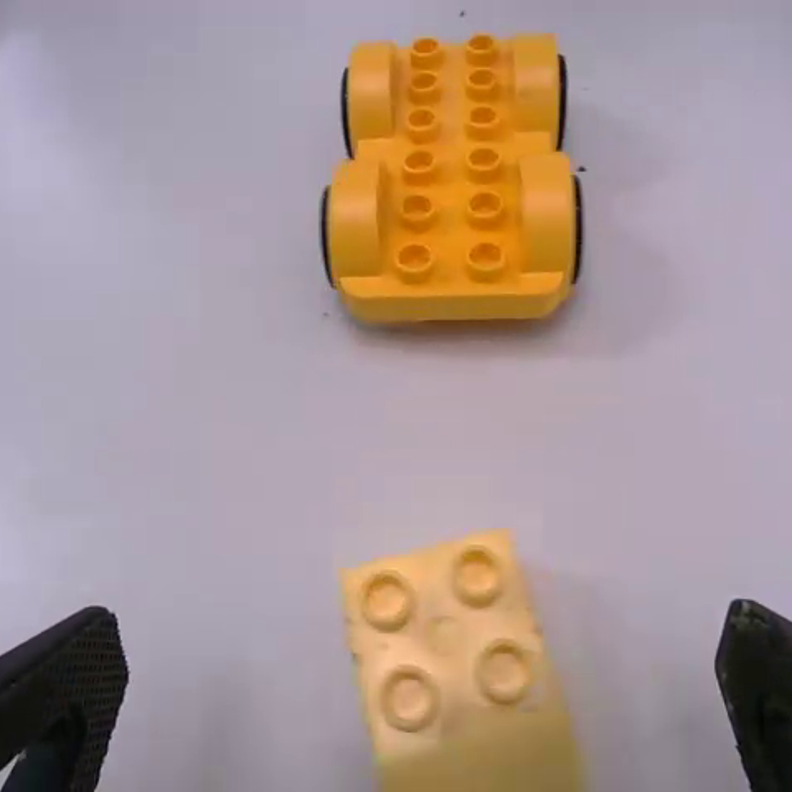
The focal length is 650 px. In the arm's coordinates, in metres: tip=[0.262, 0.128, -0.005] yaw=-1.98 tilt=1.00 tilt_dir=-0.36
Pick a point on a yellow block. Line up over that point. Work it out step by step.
Yellow block: at (464, 708)
Going straight down, the gripper lands at: (424, 657)
Gap right in the picture ≈ 0.006 m
Gap up in the picture ≈ -0.007 m
Picture right, in the arm's axes = (cos(yaw), sin(yaw)) = (cos(-1.98), sin(-1.98)) = (-0.398, -0.917)
Picture up, in the arm's axes = (-sin(yaw), cos(yaw)) = (0.917, -0.398)
Move = gap right * picture right + gap up * picture up = 0.006 * (-0.398, -0.917) + (-0.007) * (0.917, -0.398) = (-0.009, -0.003) m
New position = tip + move = (0.262, 0.128) + (-0.009, -0.003) = (0.253, 0.125) m
Distance to move = sqrt((-0.009)^2 + (-0.003)^2) = 0.009 m
Lined up already (within 0.02 m)? 0.009 < 0.02, so yes
